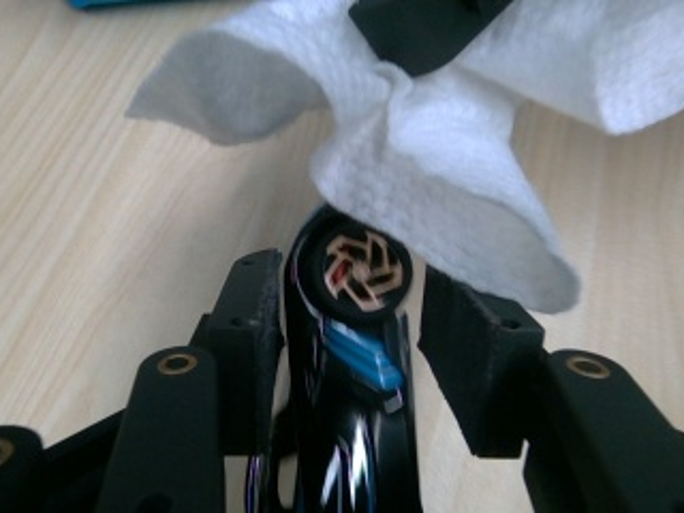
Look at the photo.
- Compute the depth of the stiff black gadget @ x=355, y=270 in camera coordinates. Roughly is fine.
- About 0.10 meters.
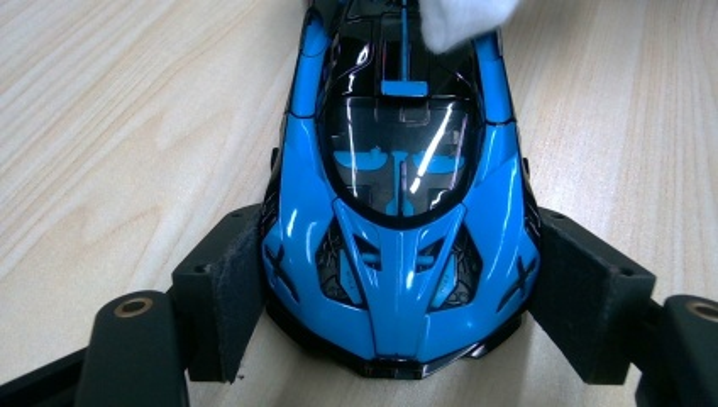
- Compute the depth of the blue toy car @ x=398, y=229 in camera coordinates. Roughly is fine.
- About 0.08 meters.
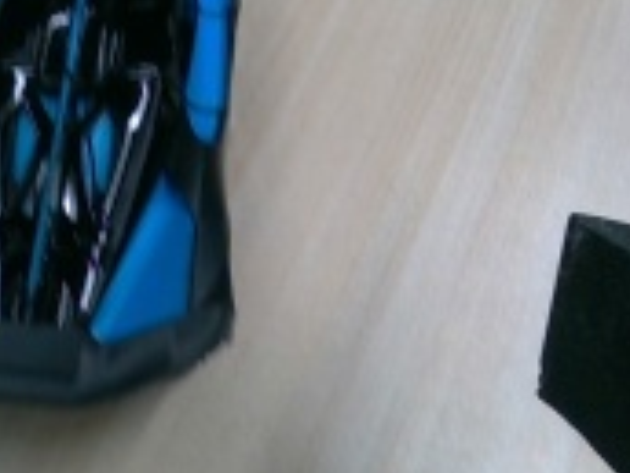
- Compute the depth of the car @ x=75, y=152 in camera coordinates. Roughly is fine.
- About 0.14 meters.
